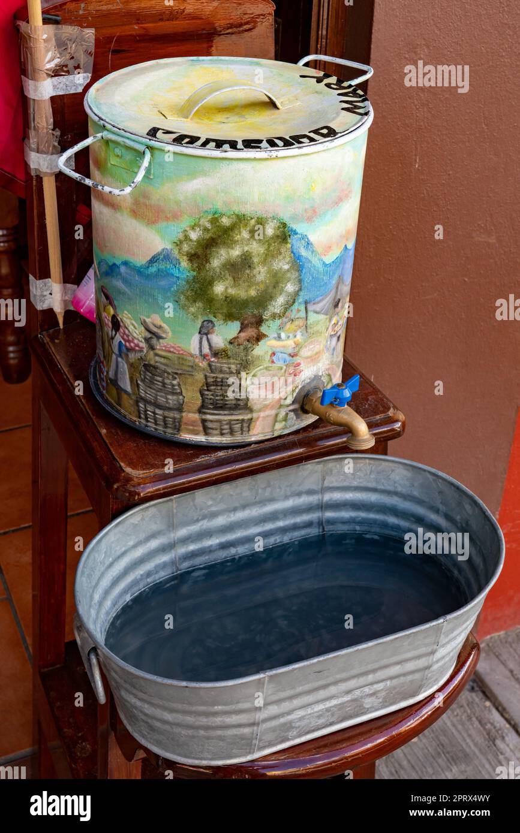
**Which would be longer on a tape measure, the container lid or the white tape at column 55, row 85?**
The container lid

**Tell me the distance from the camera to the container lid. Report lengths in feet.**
5.1 feet

